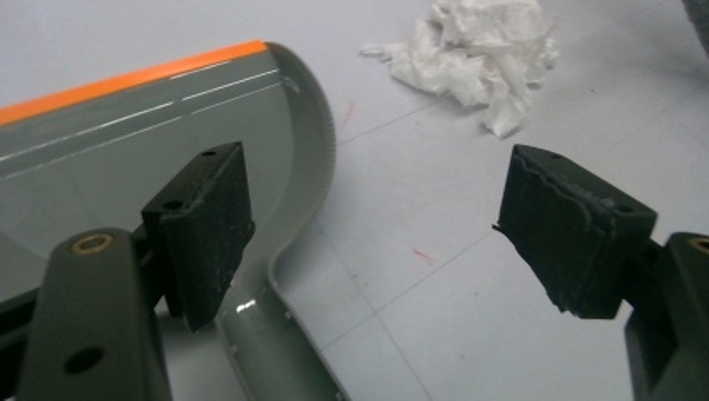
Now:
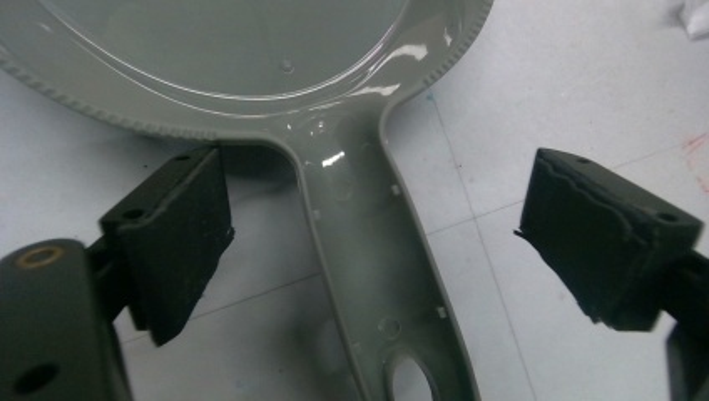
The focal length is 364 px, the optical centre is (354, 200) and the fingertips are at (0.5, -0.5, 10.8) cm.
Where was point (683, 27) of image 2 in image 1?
[492, 133]
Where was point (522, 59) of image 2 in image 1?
[383, 185]
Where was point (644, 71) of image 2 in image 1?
[475, 168]
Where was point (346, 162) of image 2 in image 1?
[259, 302]
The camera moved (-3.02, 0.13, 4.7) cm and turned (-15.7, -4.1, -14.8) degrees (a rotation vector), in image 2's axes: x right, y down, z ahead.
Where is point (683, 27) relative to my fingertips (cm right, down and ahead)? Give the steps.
In image 1: (492, 133)
Lens distortion: small
Without the rotation = (492, 133) rotated by (15.7, 4.1, 14.8) degrees = (563, 66)
Disparity in x = 563 - 683 = -120 px
Pixels from centre = 563 - 354 = 209 px
Depth = (focal length × move right - pixels from centre × move ahead) / disparity = (364 × (-3.02) - 209 × 4.7) / (-120) = (-1099.28 - 982.3) / (-120) = -2081.58 / (-120) = 17.3 cm
Right of the camera = (x - centre x) × depth / focal length = (683 - 354) × 17.3 / 364 = 15.6 cm
Down from the camera = (y - centre y) × depth / focal length = (27 - 200) × 17.3 / 364 = -8.2 cm
Offset = (right, down, depth) - fingertips = (15.6, -8.2, 17.3) - (0.5, -0.5, 10.8) = (15.1, -7.7, 6.5) cm
Would closing now pinch that exact spot? no
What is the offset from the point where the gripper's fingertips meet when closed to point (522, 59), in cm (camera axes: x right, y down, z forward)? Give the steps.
In image 1: (383, 185)
Lens distortion: small
Without the rotation = (383, 185) rotated by (15.7, 4.1, 14.8) degrees = (428, 94)
Disparity in x = 428 - 522 = -94 px
Pixels from centre = 428 - 354 = 74 px
Depth = (focal length × move right - pixels from centre × move ahead) / disparity = (364 × (-3.02) - 74 × 4.7) / (-94) = (-1099.28 - 347.8) / (-94) = -1447.08 / (-94) = 15.4 cm
Right of the camera = (x - centre x) × depth / focal length = (522 - 354) × 15.4 / 364 = 7.1 cm
Down from the camera = (y - centre y) × depth / focal length = (59 - 200) × 15.4 / 364 = -6.0 cm
Offset = (right, down, depth) - fingertips = (7.1, -6.0, 15.4) - (0.5, -0.5, 10.8) = (6.6, -5.5, 4.6) cm
Would closing now pinch that exact spot? no
